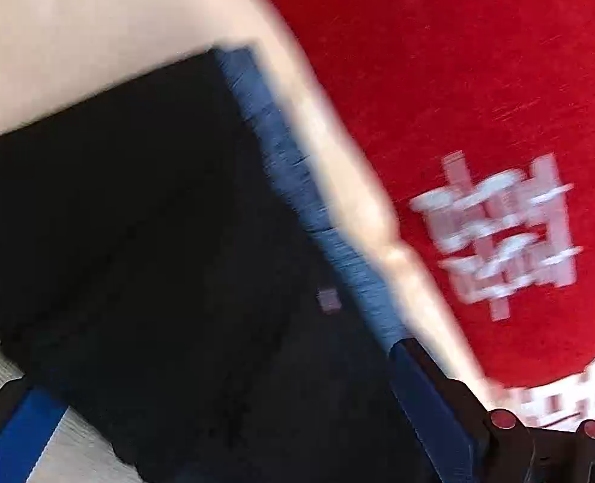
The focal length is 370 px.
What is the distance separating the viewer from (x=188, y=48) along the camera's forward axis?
19.9 cm

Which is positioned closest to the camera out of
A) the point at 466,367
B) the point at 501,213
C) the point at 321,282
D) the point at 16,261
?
the point at 16,261

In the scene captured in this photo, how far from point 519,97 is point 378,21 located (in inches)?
4.98

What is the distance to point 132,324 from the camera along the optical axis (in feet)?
0.42

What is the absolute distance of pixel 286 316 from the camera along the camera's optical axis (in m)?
0.19

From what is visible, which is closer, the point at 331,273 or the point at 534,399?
the point at 331,273

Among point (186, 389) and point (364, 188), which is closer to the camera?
point (186, 389)

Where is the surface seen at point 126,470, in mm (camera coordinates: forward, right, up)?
(131, -72, -104)

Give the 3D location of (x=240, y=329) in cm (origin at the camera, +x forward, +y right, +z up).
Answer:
(16.6, -2.5, -4.1)

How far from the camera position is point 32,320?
0.10 meters

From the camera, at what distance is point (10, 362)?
0.10 m

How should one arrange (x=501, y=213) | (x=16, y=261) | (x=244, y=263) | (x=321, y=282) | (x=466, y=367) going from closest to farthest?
(x=16, y=261) → (x=244, y=263) → (x=321, y=282) → (x=501, y=213) → (x=466, y=367)

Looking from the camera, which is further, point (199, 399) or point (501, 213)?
point (501, 213)

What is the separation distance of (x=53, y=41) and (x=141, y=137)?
2.93 inches

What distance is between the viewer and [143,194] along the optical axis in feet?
0.47

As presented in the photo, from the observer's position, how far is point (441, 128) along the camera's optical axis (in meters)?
0.28

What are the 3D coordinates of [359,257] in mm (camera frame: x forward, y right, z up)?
(237, 40, -10)

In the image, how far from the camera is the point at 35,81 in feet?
0.41

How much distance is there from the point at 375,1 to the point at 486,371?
477 millimetres

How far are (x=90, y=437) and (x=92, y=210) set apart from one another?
95 mm

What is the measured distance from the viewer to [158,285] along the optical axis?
13.9 cm

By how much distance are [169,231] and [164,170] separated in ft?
0.09

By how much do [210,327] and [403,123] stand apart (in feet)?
0.75
